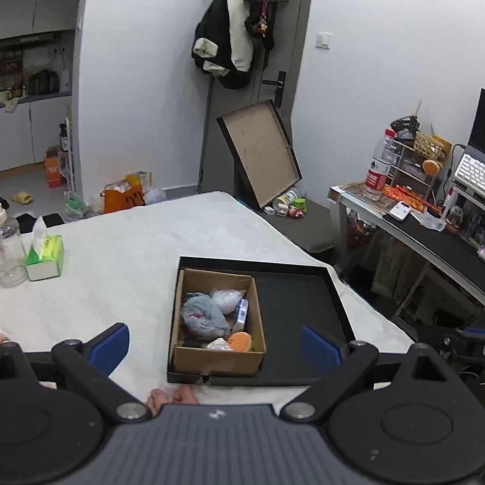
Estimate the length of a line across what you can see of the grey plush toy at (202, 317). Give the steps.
Real span: about 7.1 cm
Edge pixels: (186, 326), (219, 308)
Span in pixels = sqrt((219 - 186)^2 + (326 - 308)^2) = 38 px
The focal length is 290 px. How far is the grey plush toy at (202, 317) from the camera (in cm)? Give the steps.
Distance = focal length * real span / span in pixels = 290 * 7.1 / 38 = 54.2 cm
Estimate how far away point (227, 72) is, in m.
1.376
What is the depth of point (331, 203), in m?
0.801
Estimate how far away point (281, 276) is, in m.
0.761
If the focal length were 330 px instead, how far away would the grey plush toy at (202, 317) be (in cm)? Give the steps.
Distance = focal length * real span / span in pixels = 330 * 7.1 / 38 = 61.7 cm
